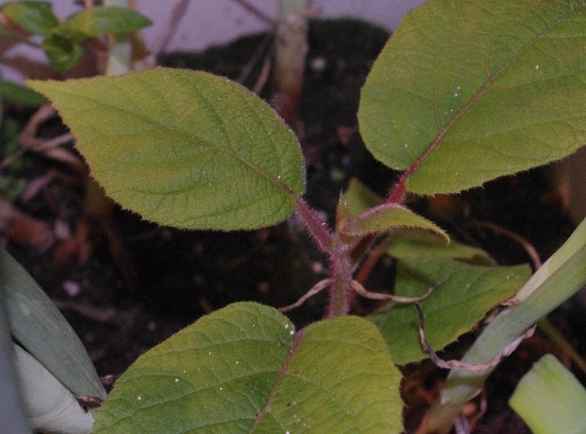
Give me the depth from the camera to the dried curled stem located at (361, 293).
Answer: 20.2 cm.
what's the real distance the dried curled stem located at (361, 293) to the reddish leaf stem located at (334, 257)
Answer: 1.0 cm.
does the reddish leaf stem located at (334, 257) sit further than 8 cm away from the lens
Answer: Yes.
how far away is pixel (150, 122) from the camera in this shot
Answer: 18.9 cm.
